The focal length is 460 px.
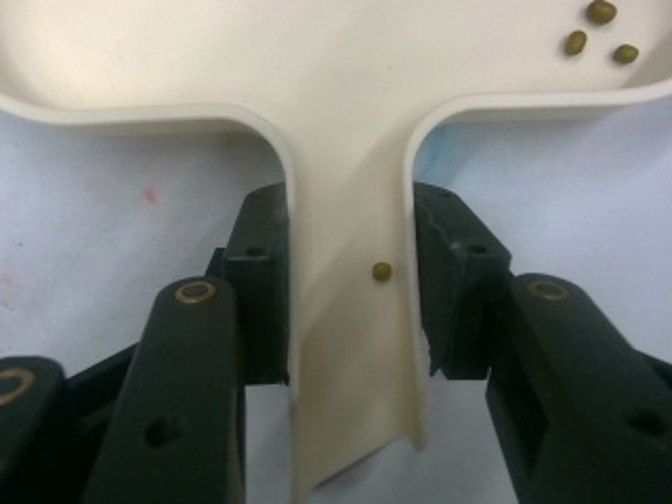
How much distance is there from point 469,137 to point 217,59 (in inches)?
2.39

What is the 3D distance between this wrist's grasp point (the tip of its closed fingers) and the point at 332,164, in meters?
0.02

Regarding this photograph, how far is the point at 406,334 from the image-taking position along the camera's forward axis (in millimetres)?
98

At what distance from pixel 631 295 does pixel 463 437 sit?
53 millimetres

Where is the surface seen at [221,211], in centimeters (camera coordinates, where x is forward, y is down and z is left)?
(11.1, -1.0, 2.8)

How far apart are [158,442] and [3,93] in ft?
0.27

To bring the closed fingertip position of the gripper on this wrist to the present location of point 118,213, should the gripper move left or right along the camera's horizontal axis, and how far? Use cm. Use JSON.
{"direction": "left", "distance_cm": 5.6}

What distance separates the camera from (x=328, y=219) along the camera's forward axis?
10.0cm

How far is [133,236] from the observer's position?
11.1cm

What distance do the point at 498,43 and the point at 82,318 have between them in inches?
4.66

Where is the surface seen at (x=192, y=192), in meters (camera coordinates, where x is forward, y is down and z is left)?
(0.111, -0.015, 0.036)

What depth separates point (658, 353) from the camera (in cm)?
11.1

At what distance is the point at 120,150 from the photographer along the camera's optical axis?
0.11 metres

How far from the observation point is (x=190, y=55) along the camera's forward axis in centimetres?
10.4

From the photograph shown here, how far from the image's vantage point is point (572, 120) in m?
0.11

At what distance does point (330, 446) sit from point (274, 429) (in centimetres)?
1.7

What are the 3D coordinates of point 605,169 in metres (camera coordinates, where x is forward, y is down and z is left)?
(0.112, -0.020, -0.065)

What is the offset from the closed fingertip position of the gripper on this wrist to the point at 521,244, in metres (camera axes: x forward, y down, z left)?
(0.003, 0.003, -0.043)

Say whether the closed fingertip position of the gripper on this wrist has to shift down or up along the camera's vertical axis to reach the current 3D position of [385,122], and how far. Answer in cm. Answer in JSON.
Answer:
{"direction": "up", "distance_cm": 2.4}

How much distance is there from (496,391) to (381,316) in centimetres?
3.5

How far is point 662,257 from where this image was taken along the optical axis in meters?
0.11

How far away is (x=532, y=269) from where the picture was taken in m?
0.11
